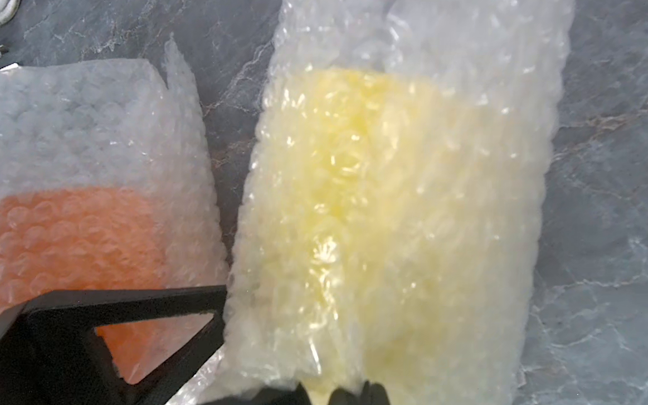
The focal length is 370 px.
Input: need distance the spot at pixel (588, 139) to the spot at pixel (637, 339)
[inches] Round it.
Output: 3 inches
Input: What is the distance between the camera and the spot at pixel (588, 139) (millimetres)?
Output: 139 millimetres
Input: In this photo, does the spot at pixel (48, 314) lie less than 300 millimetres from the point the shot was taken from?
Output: Yes
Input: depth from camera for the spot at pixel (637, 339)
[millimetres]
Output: 129 millimetres
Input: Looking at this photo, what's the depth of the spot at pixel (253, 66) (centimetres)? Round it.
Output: 22 centimetres
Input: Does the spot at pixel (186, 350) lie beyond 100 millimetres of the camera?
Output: Yes
